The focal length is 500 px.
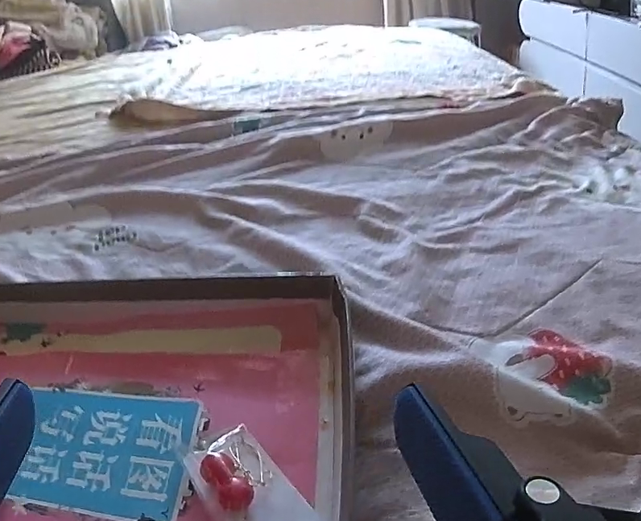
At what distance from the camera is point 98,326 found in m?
0.331

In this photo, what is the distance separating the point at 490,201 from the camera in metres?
0.455

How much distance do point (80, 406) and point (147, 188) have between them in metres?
0.289

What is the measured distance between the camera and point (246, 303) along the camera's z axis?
12.88 inches

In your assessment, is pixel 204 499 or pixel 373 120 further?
pixel 373 120

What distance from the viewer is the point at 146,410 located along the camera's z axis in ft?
0.875

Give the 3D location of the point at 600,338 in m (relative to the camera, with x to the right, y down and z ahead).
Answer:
(0.188, 0.050, 0.287)

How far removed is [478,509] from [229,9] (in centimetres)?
287.2

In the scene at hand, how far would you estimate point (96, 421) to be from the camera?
0.843 feet

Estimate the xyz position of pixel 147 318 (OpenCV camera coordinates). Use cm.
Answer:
(-12.0, 4.1, 33.1)

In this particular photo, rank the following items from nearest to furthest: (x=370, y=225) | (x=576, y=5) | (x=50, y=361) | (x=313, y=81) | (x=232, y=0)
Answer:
(x=50, y=361), (x=370, y=225), (x=313, y=81), (x=576, y=5), (x=232, y=0)

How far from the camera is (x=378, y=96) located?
78.3 cm

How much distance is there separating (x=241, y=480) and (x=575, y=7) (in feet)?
6.389

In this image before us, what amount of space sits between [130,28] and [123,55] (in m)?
1.031

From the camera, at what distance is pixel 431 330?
0.293m

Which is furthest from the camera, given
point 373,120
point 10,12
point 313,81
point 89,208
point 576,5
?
point 10,12

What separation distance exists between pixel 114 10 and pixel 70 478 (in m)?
2.738

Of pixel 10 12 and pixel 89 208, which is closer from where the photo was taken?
pixel 89 208

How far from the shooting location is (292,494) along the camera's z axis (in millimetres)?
215

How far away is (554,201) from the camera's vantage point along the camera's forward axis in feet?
1.475

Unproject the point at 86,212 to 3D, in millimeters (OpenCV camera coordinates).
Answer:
(-248, -52, 486)

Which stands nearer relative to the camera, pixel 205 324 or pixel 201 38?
pixel 205 324

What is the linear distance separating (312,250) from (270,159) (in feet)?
0.686
